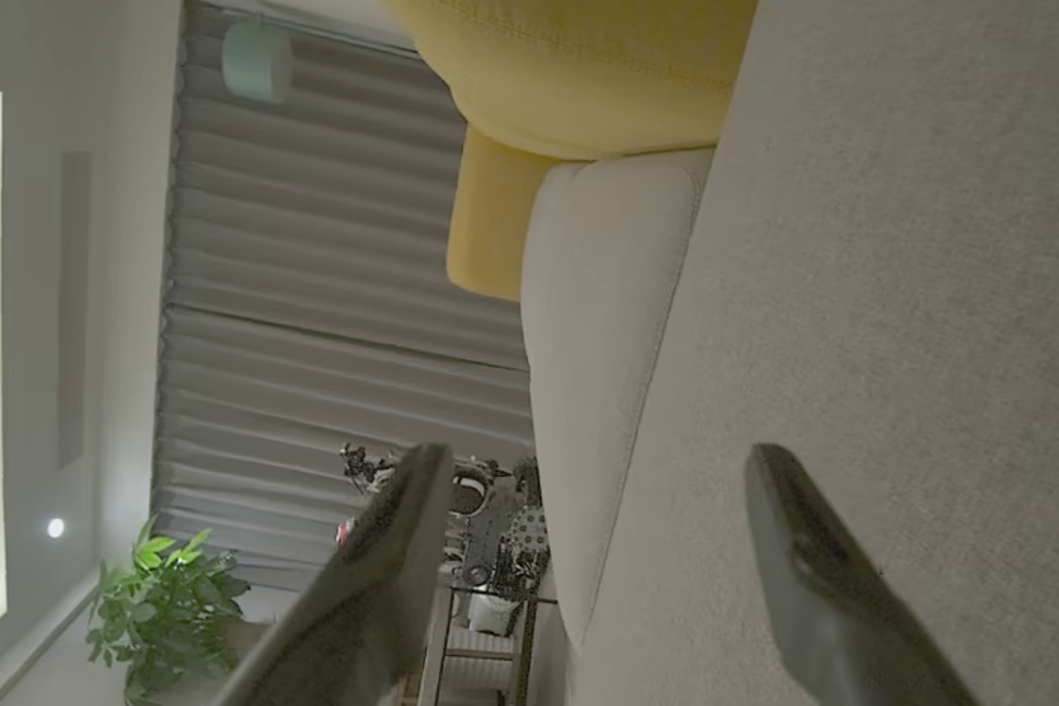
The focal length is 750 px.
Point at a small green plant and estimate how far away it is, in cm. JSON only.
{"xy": [163, 614], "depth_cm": 333.4}
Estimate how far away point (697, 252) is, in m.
0.44
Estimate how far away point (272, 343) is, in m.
3.87
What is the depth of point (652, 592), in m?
0.38
